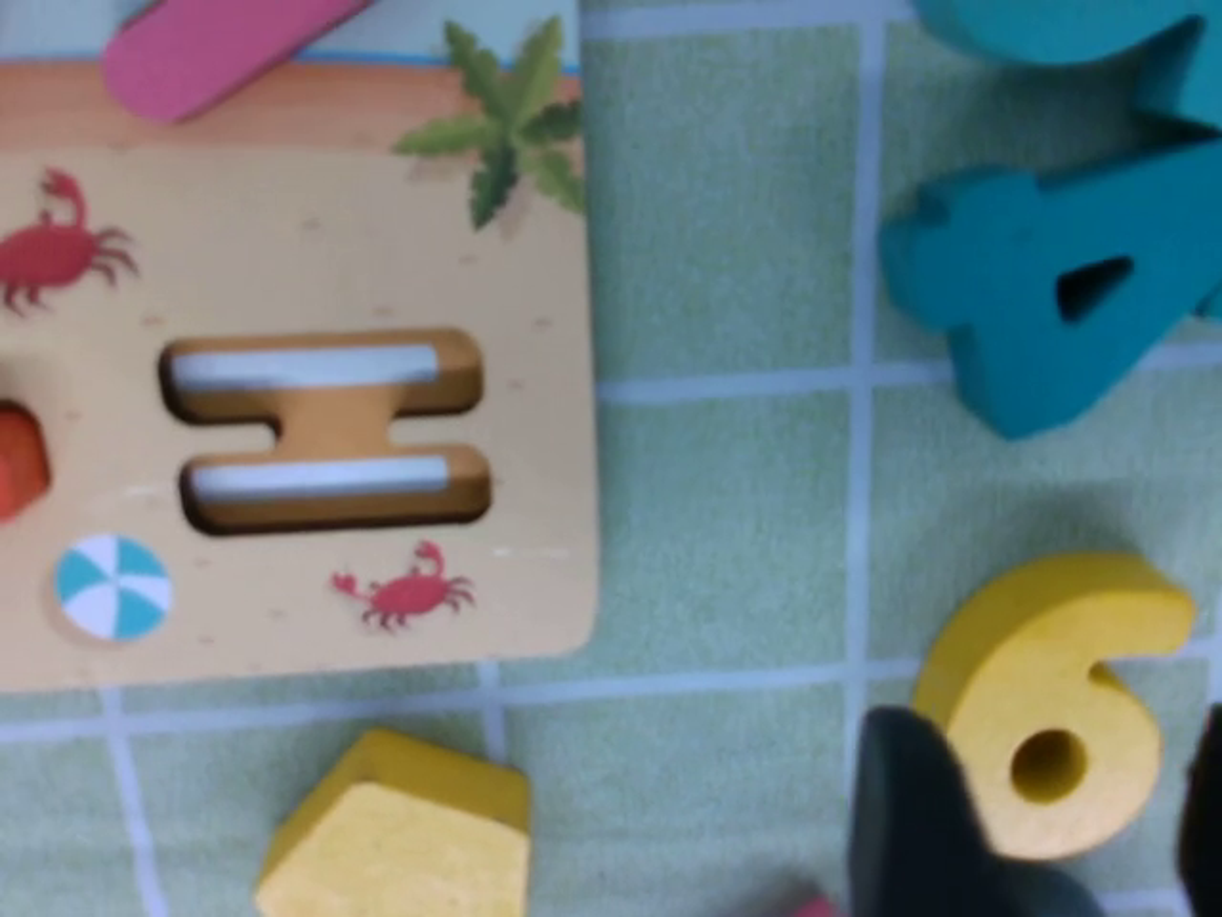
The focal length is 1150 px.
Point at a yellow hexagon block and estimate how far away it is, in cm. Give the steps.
Pixel: (413, 830)
Edges: (287, 823), (527, 823)
Apparent size = 527 - 287 = 240 px
Real size ~ 3.1 cm
Distance = focal length * real size / apparent size = 1150 * 3.1 / 240 = 14.9 cm
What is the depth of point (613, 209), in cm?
12.7
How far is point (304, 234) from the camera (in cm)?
12.1
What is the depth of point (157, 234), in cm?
12.0
